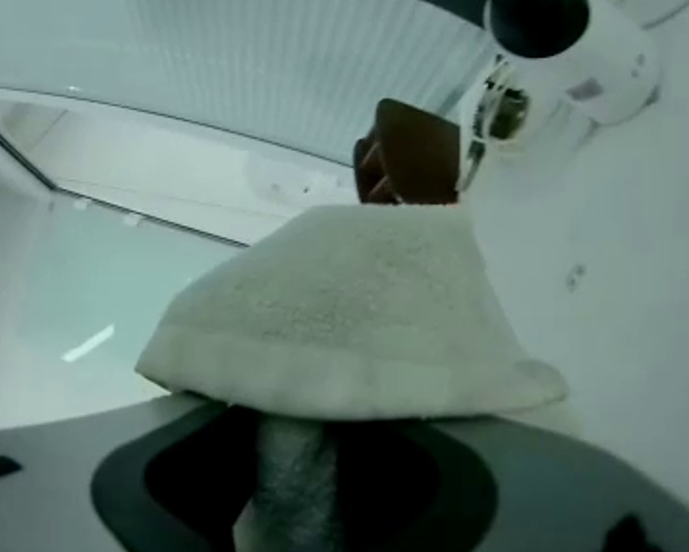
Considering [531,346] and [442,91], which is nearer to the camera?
[531,346]

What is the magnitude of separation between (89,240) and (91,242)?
17 millimetres

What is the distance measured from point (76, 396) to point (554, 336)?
5.717 ft

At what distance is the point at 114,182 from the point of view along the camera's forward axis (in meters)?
1.356

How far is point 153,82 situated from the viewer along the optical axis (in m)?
0.413

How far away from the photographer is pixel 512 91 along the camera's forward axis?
0.257 m

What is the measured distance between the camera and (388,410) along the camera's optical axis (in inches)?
2.96

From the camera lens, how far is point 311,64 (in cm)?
38.3

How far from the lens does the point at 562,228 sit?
0.197 meters

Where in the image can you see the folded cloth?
[350, 315]

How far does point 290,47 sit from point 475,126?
297 mm

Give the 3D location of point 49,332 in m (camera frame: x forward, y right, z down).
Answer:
(1.025, -1.458, 0.345)

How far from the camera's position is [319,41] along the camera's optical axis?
34.1 centimetres

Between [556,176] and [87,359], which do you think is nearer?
[556,176]

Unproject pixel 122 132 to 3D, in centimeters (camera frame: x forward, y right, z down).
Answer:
(137.8, -139.7, -90.1)

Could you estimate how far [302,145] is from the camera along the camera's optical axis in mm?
574

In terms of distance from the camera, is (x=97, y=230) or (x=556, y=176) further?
(x=97, y=230)

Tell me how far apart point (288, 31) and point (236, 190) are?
1404 millimetres
